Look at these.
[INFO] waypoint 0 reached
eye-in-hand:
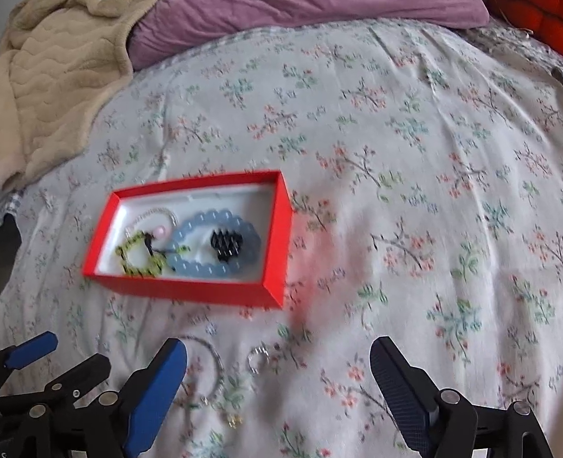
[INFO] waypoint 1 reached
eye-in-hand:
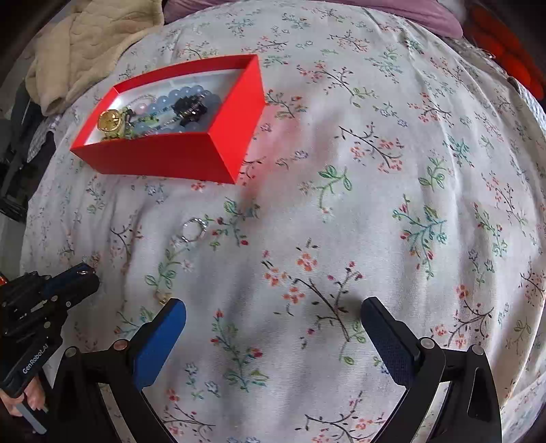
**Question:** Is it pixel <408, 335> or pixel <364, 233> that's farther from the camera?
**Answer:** pixel <364, 233>

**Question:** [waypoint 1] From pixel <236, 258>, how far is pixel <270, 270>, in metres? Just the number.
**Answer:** 0.022

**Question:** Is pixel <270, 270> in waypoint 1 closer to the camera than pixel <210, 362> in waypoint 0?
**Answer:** yep

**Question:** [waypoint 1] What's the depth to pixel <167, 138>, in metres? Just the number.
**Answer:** 0.102

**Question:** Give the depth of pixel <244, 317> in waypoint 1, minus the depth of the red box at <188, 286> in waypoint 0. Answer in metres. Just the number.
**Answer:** -0.073

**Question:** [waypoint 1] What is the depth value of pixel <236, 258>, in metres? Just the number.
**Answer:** 0.126

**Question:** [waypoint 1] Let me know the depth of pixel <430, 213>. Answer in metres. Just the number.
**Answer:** 0.118

